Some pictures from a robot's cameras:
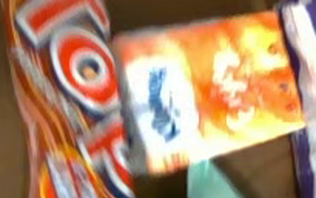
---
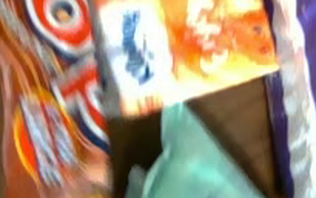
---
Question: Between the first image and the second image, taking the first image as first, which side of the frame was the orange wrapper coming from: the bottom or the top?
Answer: The bottom.

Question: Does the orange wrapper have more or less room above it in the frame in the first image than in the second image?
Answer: More.

